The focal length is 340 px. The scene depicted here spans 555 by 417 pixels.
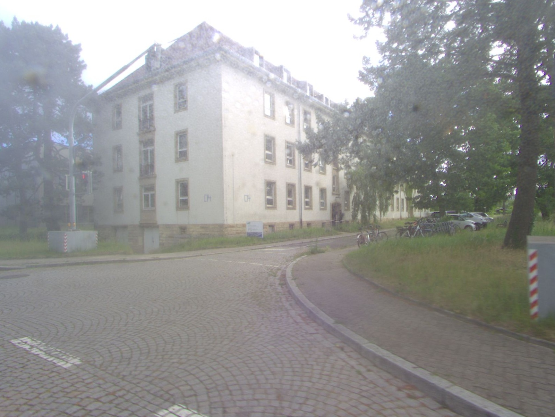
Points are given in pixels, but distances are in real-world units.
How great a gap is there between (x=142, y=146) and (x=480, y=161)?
2504cm

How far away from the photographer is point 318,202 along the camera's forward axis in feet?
110

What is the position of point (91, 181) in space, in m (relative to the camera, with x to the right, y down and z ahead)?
(-8.01, -1.13, 15.09)

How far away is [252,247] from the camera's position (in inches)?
697

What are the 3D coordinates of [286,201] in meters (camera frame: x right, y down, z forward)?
(0.76, -0.54, 28.93)

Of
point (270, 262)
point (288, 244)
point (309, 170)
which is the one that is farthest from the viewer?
point (309, 170)

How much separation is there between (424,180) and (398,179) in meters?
1.92

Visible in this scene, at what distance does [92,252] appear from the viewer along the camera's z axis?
49.5 feet

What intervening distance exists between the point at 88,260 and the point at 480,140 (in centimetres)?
2191

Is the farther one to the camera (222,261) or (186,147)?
(186,147)

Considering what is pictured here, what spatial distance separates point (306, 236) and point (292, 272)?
50.8ft

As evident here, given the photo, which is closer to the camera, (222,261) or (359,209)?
(222,261)

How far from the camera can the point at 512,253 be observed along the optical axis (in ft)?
32.8

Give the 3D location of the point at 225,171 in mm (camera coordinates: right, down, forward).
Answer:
(-3436, -2403, 23130)

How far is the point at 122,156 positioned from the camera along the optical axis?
3025 cm

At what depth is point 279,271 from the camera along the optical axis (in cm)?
992

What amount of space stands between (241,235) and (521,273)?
61.6 ft

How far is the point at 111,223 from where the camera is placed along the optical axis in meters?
31.0

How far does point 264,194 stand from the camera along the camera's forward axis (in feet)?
87.2

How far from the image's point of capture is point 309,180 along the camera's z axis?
1271 inches

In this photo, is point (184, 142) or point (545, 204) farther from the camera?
point (545, 204)

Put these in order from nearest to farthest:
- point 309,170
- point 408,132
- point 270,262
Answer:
point 408,132 → point 270,262 → point 309,170

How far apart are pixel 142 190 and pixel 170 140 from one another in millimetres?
5072
